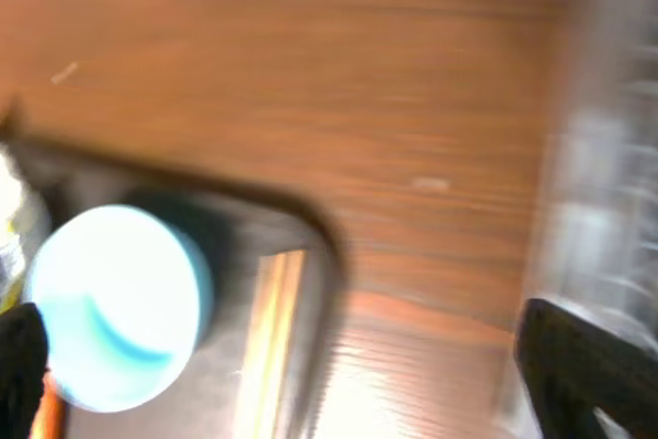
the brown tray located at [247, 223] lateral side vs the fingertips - left
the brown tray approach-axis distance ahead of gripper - 209 millimetres
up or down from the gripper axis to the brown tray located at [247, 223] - down
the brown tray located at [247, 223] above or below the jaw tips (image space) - above
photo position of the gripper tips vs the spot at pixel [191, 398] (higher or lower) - higher
